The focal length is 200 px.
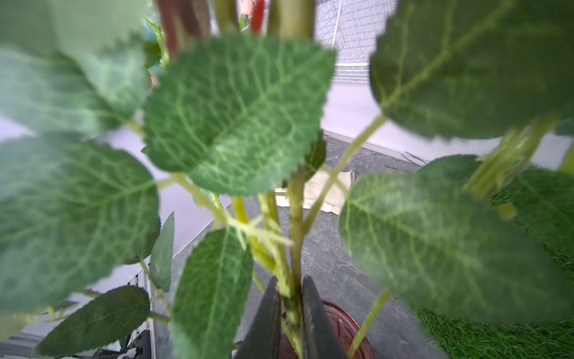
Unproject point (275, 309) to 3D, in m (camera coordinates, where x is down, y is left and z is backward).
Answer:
(0.045, 0.004, -0.073)

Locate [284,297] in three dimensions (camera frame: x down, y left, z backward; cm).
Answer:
(5.0, 0.1, -8.9)

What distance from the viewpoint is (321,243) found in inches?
18.09

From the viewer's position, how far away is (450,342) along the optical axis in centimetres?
27.5

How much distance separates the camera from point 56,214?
0.176 ft

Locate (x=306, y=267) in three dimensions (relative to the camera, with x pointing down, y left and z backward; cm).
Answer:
(18.6, -4.3, -43.7)

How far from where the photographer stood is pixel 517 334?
0.814 ft

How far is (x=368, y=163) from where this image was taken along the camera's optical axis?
0.54 meters

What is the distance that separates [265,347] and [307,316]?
18 mm

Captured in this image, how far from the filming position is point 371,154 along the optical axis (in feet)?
1.84

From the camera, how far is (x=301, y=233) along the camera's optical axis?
8.5cm

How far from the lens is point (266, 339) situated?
0.06 metres

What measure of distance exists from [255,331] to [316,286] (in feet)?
1.25

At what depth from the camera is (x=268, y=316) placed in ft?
0.23
